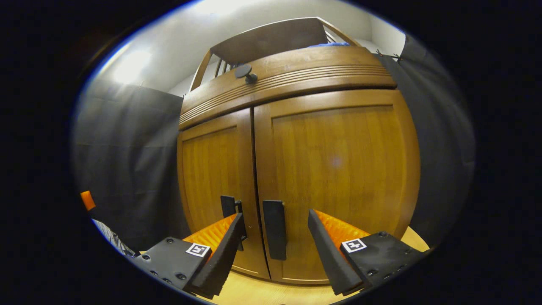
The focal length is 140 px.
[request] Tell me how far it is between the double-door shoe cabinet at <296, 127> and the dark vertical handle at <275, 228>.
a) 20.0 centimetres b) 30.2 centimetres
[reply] a
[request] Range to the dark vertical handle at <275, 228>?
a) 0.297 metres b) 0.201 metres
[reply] b
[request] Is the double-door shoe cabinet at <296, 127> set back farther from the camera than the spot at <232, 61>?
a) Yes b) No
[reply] b
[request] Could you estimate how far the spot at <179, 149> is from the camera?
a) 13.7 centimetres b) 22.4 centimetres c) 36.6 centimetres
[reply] c
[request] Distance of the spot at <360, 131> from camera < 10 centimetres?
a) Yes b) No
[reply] b
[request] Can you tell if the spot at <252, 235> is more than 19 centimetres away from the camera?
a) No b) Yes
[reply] b
